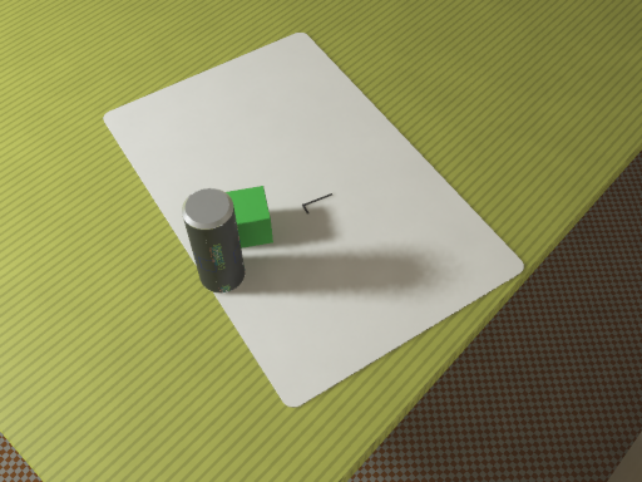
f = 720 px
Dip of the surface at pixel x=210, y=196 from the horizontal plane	1 deg
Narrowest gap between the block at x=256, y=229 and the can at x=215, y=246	10 millimeters
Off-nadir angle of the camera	35 deg
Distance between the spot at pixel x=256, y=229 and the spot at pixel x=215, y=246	99 millimeters
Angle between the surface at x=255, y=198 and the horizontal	0 deg
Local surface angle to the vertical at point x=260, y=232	0 deg
